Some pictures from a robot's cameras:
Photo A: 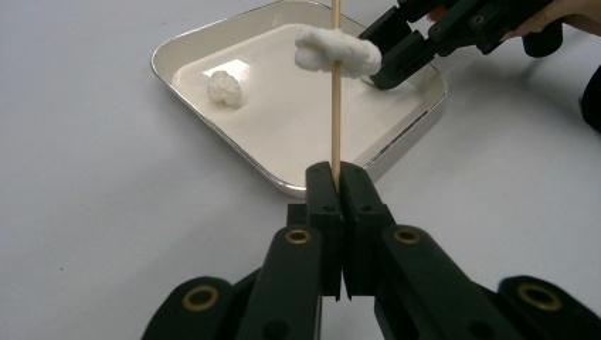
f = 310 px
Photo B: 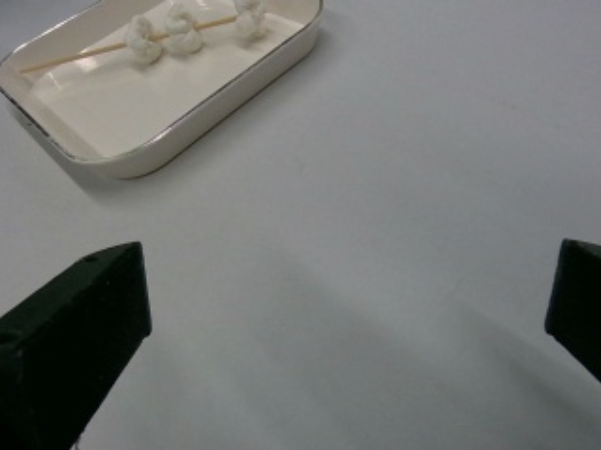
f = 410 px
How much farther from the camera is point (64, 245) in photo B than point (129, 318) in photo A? 52mm.
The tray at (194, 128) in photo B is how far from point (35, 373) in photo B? 138mm.
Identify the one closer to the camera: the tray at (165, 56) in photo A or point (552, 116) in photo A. The tray at (165, 56) in photo A.
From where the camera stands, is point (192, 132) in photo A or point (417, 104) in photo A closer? Point (192, 132) in photo A.
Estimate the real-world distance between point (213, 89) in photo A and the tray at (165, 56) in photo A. 44mm.
